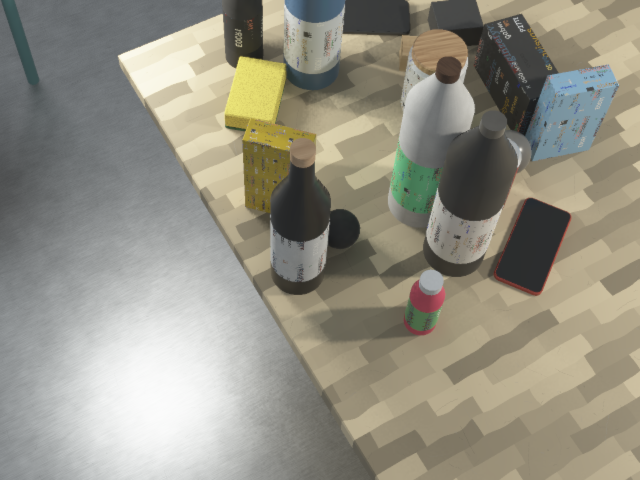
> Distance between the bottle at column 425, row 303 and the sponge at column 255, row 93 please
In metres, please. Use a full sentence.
Measured in 3D, the distance from the bottle at column 425, row 303 to the sponge at column 255, row 93 is 0.44 metres.
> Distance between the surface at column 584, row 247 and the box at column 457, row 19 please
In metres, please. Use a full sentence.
Measured in 3D, the distance from the surface at column 584, row 247 to the box at column 457, row 19 is 0.42 metres.
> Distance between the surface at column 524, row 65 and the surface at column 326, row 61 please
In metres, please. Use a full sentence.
Measured in 3D, the distance from the surface at column 524, row 65 to the surface at column 326, row 61 is 0.29 metres.
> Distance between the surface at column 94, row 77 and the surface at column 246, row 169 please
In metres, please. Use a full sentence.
Measured in 3D, the distance from the surface at column 94, row 77 to the surface at column 246, row 169 is 1.22 metres.
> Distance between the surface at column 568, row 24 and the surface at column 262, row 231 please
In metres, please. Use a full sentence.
Measured in 3D, the distance from the surface at column 568, row 24 to the surface at column 262, row 231 is 0.63 metres.
